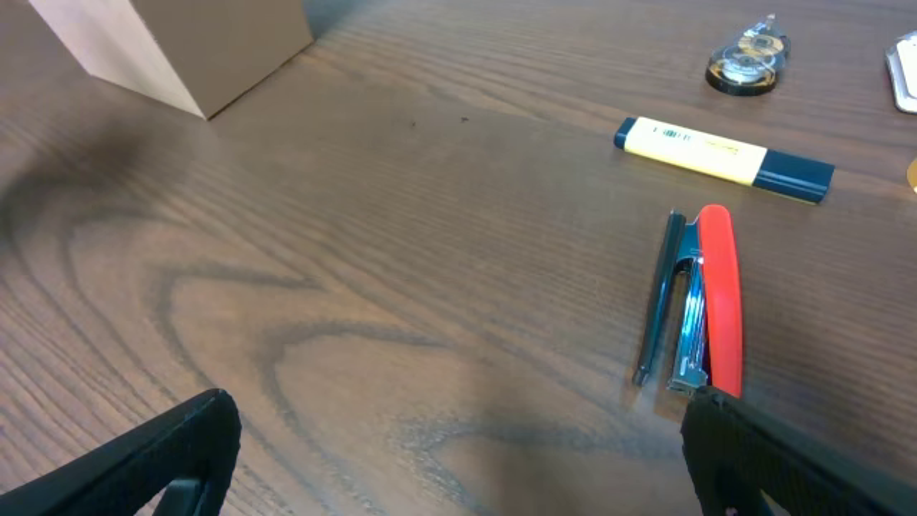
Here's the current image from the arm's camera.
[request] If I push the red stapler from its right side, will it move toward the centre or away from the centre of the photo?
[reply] toward the centre
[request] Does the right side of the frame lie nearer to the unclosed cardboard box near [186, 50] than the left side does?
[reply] no
